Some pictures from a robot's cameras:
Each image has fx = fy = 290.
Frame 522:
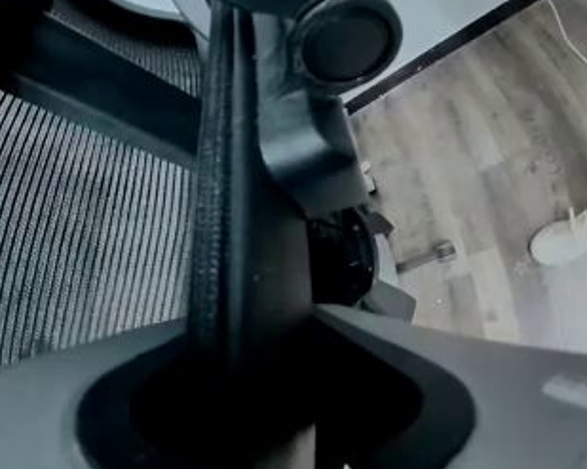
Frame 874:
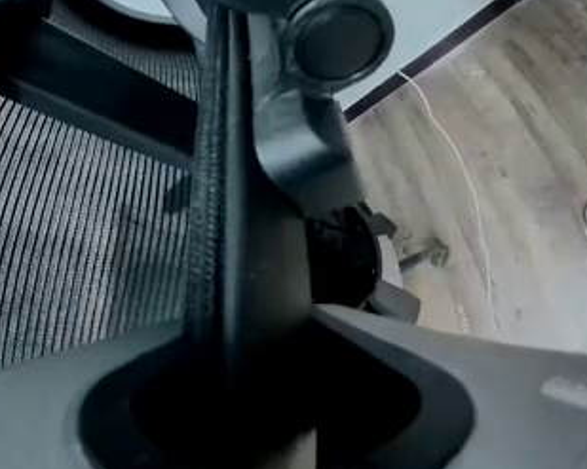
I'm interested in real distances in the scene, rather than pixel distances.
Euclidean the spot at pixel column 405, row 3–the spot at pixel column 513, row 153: 26 inches
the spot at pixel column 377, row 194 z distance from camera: 50 inches
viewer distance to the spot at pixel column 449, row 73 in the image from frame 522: 41 inches
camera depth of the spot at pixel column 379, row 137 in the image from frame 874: 50 inches
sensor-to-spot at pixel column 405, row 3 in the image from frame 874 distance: 31 inches
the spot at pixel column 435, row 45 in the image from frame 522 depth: 40 inches
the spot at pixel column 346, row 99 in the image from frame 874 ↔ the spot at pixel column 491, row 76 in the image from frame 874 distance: 25 inches
